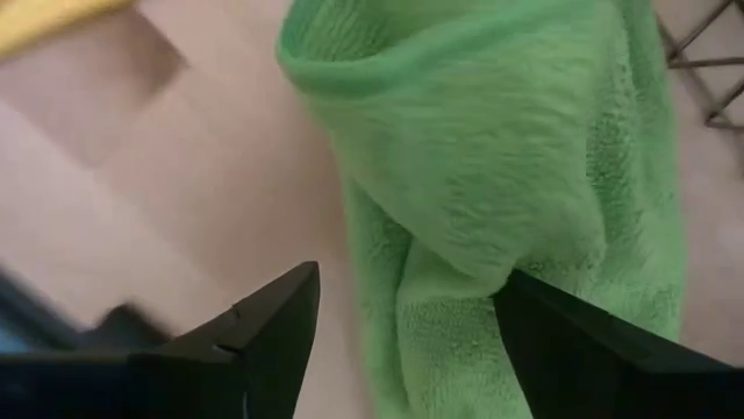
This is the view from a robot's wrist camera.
<question>If arms enter from the left and right edges of the photo and the nearer arm always does the grasp, should the right arm take the yellow cloth at [31, 18]?
A. no
B. yes</question>
<answer>A</answer>
<question>If the camera pans right, does the towel at [489, 105] leave the frame later or earlier than whatever is at the centre right now?
A. earlier
B. later</question>
<answer>B</answer>
<question>Which way, right or left, should the robot turn its wrist to bring the yellow cloth at [31, 18] to the middle of the picture?
A. left
B. right</question>
<answer>A</answer>
